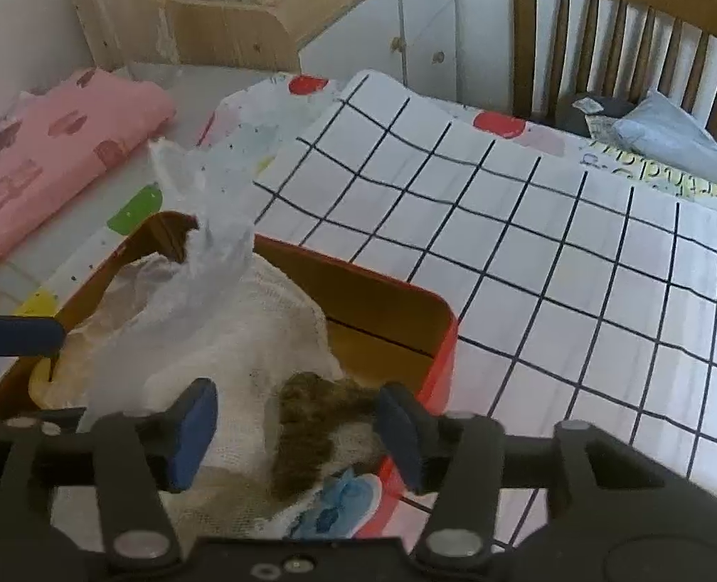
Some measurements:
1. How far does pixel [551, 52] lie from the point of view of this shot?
Roughly 90.2 cm.
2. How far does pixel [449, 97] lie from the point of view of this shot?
Roughly 105.5 cm.
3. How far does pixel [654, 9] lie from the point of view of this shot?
Roughly 70.2 cm.
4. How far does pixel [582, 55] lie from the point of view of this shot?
Roughly 86.8 cm.
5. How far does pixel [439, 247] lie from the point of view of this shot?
Roughly 33.4 cm.
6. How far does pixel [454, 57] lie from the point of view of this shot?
Roughly 102.2 cm.
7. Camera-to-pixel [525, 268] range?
Roughly 31.8 cm.
